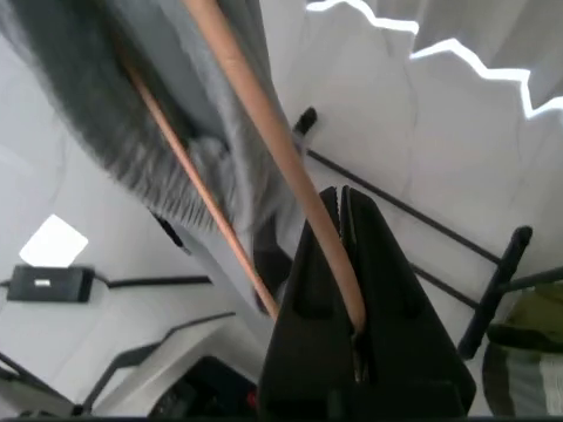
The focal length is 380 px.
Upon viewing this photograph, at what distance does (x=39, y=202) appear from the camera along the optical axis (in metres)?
1.222

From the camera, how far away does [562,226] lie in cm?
102.3

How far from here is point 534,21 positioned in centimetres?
95.3

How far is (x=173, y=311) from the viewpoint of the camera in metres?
1.069

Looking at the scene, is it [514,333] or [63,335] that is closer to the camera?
[514,333]

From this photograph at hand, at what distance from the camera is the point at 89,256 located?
114.6 cm

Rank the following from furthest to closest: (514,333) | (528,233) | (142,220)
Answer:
(142,220) > (528,233) > (514,333)

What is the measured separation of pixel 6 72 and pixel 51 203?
1.898 feet

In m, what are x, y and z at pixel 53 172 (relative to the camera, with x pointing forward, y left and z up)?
(1.252, 0.724, 0.121)

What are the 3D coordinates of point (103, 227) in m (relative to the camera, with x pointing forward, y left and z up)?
(1.172, 0.530, -0.052)

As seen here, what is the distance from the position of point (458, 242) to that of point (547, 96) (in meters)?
0.527

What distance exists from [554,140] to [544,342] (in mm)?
813

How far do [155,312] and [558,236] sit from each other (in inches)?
45.90

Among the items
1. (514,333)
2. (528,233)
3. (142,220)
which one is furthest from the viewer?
(142,220)

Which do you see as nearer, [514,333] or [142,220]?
[514,333]

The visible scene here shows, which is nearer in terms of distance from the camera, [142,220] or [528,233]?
[528,233]

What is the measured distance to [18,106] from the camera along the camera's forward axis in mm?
1355

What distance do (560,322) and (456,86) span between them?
0.880 meters

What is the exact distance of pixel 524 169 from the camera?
1.085 meters

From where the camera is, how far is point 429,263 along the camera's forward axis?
1.036 meters

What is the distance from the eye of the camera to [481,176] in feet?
3.586

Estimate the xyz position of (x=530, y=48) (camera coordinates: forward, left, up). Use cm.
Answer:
(103.2, -72.4, 47.2)

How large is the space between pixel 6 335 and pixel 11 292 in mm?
118
